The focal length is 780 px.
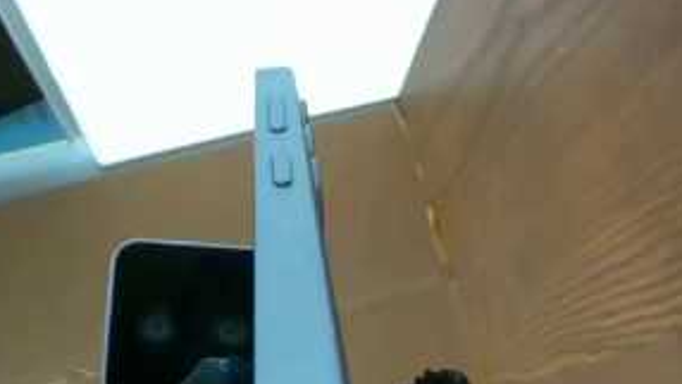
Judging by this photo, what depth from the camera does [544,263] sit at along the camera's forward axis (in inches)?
24.74

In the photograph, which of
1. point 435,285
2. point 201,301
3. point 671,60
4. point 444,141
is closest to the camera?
point 201,301

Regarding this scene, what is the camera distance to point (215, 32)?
2.324 feet

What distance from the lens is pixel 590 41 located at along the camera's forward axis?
1.640ft

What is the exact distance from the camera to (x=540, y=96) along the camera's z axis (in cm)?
57.7

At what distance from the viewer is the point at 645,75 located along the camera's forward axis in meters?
0.452

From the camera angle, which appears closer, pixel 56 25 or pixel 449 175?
pixel 56 25

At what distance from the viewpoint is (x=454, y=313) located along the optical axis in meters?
0.842

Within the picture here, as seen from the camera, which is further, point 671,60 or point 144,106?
point 144,106

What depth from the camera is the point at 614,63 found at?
478 millimetres

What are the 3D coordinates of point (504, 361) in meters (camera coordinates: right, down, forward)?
(0.161, 0.168, 0.757)

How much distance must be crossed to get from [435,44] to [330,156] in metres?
0.198

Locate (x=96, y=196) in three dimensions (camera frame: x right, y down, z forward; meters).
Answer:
(-0.272, 0.006, 0.855)

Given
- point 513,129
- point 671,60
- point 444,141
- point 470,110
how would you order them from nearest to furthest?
1. point 671,60
2. point 513,129
3. point 470,110
4. point 444,141

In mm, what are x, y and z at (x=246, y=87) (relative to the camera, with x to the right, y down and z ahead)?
(-98, -107, 816)

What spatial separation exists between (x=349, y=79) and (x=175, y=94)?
18.9 cm

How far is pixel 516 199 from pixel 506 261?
0.075 metres

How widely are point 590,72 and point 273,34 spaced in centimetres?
32.6

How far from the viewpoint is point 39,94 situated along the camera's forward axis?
836 millimetres

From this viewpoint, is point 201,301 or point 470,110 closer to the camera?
point 201,301

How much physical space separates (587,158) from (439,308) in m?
0.352

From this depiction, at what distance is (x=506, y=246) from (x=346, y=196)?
0.770ft

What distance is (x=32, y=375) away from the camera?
78.3 centimetres
